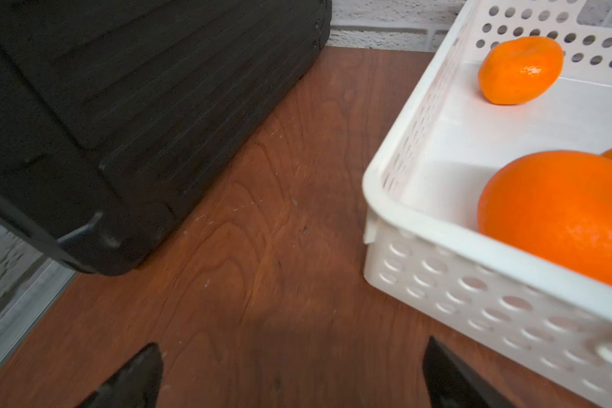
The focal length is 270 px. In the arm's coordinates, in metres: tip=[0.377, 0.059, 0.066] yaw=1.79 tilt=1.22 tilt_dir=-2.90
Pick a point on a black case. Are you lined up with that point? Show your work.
Black case: pixel (106, 98)
Spot straight below the gripper: (303, 384)
Offset right in the picture ≈ -0.085 m
Offset up in the picture ≈ 0.090 m
Picture right, in the arm's axes = (cos(yaw), sin(yaw)) = (cos(1.79), sin(1.79)) = (-0.217, 0.976)
Picture up, in the arm's axes = (-sin(yaw), cos(yaw)) = (-0.976, -0.217)
Move = offset right × picture right + offset up × picture up = -0.085 × (-0.217, 0.976) + 0.090 × (-0.976, -0.217) = (-0.069, -0.102) m
Target = tip + move = (0.377, 0.059) + (-0.069, -0.102) = (0.308, -0.043) m
Distance to move = √((-0.069)² + (-0.102)²) = 0.123 m
Lined up (within 0.02 m)? 0.123 ≥ 0.02, so no
